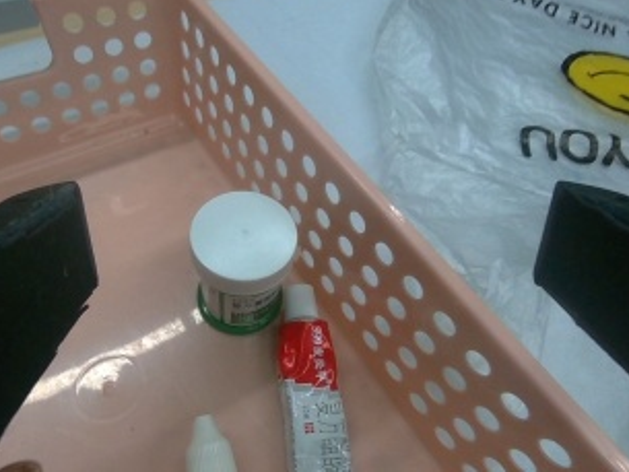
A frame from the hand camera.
To pick up the white-capped jar, how wide is it across?
A) 7.4 cm B) 3.5 cm
Answer: B
